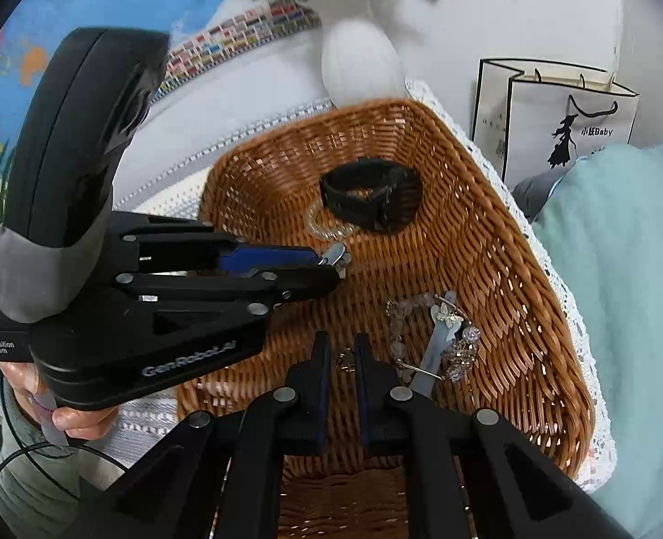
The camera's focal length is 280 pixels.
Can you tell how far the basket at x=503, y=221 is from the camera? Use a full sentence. The scene depth at the basket at x=503, y=221 is 123 millimeters.
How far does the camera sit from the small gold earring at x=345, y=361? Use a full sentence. Along the camera's viewing axis, the small gold earring at x=345, y=361 is 156 millimeters out.
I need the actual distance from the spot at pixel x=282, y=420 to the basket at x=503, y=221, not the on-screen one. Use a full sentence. The segment joining the spot at pixel x=282, y=420 and the basket at x=503, y=221 has a length of 134 millimeters.
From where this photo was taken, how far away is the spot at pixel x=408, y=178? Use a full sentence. The depth of the spot at pixel x=408, y=178 is 164 millimeters.
